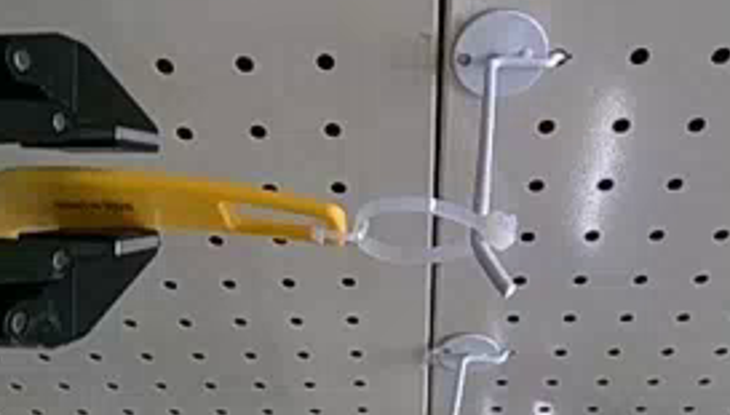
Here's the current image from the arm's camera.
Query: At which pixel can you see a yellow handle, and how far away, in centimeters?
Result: (225, 207), 15 cm
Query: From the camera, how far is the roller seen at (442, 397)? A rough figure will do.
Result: I can't answer that: there isn't a roller in the photo.
